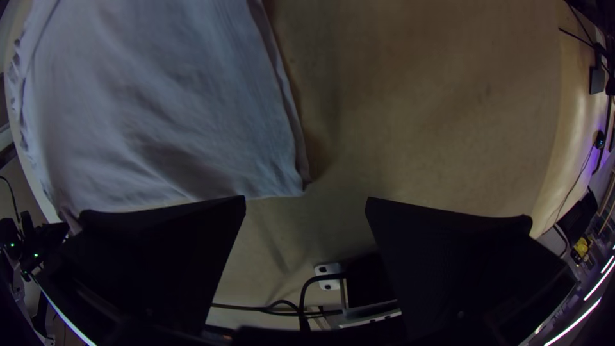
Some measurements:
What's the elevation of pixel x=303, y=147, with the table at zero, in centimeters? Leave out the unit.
0.0
